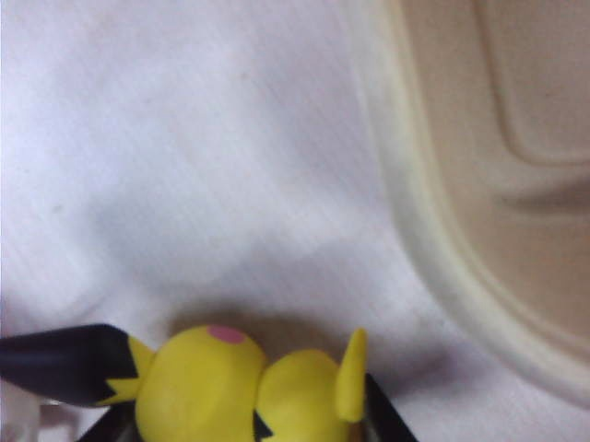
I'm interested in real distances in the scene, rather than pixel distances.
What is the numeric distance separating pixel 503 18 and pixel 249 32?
0.056 m

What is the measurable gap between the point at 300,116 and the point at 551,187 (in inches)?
2.30

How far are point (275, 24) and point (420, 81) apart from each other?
0.035m

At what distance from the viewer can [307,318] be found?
104 millimetres

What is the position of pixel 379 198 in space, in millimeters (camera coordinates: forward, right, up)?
(98, 19, 5)

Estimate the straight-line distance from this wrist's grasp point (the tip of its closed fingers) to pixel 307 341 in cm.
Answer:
1.5

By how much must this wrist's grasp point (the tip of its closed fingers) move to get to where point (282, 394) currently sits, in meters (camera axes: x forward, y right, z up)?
(-0.016, 0.006, 0.004)

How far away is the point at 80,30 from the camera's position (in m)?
0.100

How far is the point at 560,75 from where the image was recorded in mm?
91

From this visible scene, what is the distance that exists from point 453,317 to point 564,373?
29mm

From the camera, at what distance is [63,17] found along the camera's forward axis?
3.93 inches

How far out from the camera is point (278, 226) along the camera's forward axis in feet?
0.333

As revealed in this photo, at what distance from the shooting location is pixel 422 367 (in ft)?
0.337

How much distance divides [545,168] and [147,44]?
0.312 feet

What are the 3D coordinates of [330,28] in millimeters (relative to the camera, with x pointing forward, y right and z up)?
(94, 7, 43)

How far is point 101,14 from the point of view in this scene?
0.099 meters

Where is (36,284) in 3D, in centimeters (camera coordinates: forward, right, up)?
(11.0, -6.9, -1.7)

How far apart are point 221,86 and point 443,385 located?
0.294 ft

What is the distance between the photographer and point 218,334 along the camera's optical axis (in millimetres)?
87

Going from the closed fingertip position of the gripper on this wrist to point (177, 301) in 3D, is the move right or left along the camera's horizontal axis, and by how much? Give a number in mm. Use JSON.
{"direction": "left", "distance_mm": 22}

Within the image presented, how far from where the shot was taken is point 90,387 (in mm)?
79
